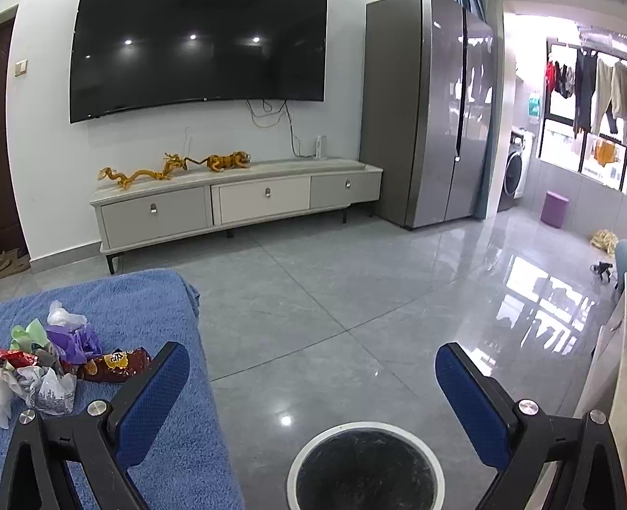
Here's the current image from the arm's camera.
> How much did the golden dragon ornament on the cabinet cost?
Can't tell from the photo
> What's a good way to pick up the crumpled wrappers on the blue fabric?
Pinch them gently one at a time from the top, taking care not to snag the fabric underneath.
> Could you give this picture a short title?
Tidying Up the Living Room
> Any idea how far the spot at pixel (364, 69) is from the round white-rimmed bin at (365, 483)?
2.35 meters
